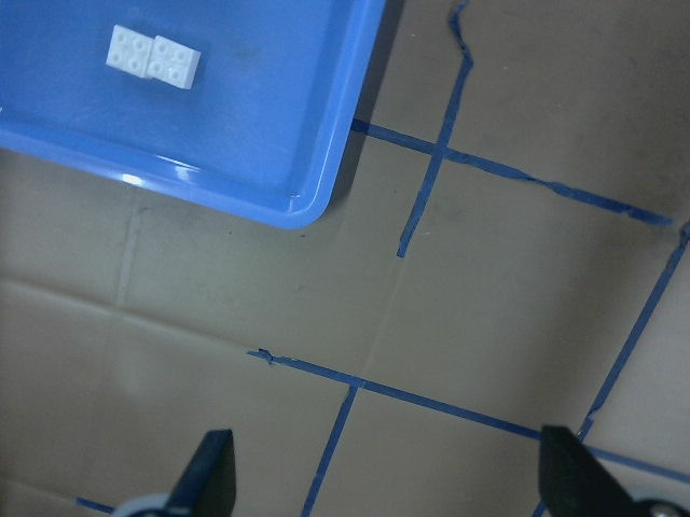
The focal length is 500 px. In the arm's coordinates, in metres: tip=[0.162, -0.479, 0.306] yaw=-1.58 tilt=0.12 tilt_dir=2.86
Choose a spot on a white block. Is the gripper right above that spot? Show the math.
White block: pixel (174, 61)
Going straight down, the gripper lands at: (371, 245)
Offset right in the image ≈ -0.158 m
Offset up in the image ≈ 0.160 m
Image right, in the arm's axes = (cos(yaw), sin(yaw)) = (cos(-1.58), sin(-1.58)) = (-0.009, -1.000)
Image up, in the arm's axes = (-sin(yaw), cos(yaw)) = (1.000, -0.009)
Move = offset right · image right + offset up · image up = -0.158 · (-0.009, -1.000) + 0.160 · (1.000, -0.009) = (0.161, 0.157) m
New position = tip + move = (0.162, -0.479) + (0.161, 0.157) = (0.323, -0.322) m
Length of the move = √(0.161² + 0.157²) = 0.225 m
Lined up (within 0.02 m)? 0.225 ≥ 0.02, so no
